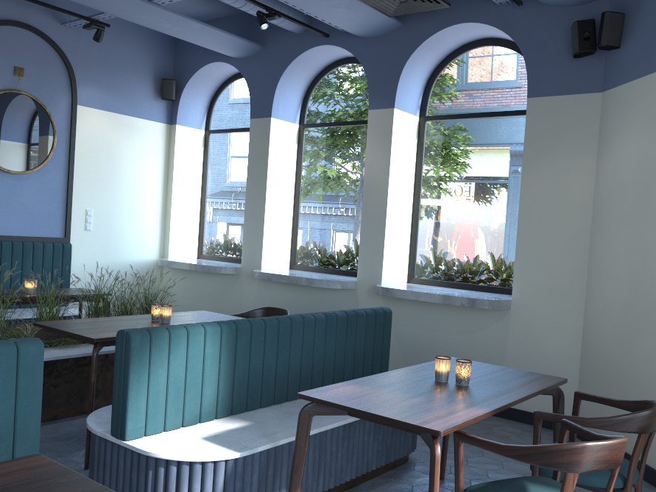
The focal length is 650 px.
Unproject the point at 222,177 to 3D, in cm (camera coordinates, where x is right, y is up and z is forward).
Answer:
(-135, 88, 836)

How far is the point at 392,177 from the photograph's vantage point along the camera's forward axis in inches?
247

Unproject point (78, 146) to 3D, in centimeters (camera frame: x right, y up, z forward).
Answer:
(-278, 110, 727)

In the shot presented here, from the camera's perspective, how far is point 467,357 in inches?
224

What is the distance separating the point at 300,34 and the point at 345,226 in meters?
2.09

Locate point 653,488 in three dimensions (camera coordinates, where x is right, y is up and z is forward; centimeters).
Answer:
(203, -151, 405)

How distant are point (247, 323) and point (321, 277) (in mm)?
3099

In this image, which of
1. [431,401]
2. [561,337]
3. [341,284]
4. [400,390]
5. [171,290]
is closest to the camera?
[431,401]

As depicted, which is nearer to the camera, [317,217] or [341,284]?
[341,284]

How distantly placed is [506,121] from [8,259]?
16.8 ft

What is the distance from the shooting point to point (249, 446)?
9.79 feet

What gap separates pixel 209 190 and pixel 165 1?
2887 mm

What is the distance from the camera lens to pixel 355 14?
581 cm

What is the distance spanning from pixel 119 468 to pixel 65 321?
1.59m

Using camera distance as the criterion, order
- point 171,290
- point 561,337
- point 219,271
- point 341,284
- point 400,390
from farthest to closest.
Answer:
1. point 171,290
2. point 219,271
3. point 341,284
4. point 561,337
5. point 400,390

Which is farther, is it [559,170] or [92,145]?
[92,145]

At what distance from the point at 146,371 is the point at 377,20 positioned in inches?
165

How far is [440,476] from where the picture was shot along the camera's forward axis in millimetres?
3951

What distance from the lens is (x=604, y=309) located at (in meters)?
4.83

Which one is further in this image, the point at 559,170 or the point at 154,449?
the point at 559,170

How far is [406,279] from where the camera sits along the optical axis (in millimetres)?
6612

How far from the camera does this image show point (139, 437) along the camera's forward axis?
2978mm

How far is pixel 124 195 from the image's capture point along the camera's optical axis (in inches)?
306
